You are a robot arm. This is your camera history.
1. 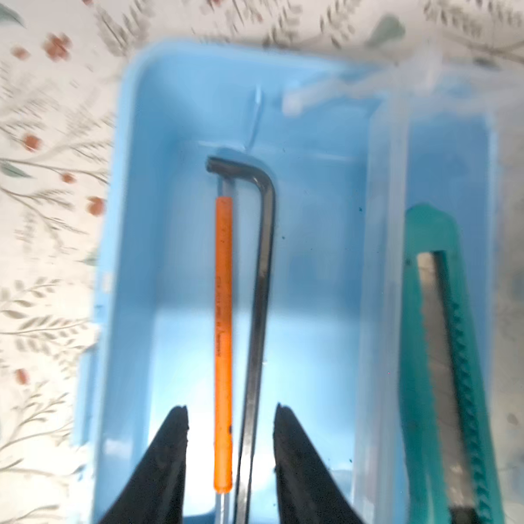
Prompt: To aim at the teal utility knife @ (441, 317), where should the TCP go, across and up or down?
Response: 7.4 cm to the right / 2.3 cm up

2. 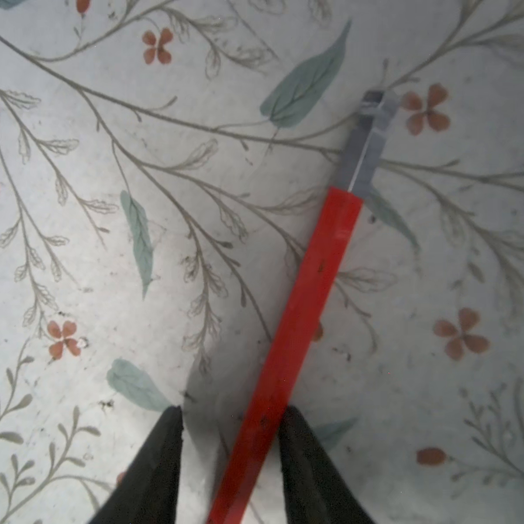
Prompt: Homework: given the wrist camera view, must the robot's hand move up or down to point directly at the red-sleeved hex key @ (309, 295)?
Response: up

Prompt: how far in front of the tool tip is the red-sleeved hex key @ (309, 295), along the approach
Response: 1.3 cm

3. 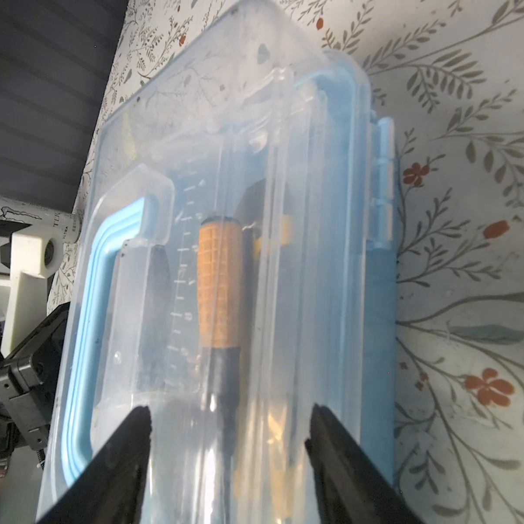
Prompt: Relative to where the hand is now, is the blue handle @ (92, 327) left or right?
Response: left

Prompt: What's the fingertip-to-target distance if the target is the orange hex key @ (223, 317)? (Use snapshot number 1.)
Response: 8.1 cm

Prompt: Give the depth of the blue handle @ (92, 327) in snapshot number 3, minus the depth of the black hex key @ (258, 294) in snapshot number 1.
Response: -3.4 cm

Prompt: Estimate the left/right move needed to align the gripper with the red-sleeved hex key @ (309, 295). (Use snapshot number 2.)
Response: 2.4 cm to the right

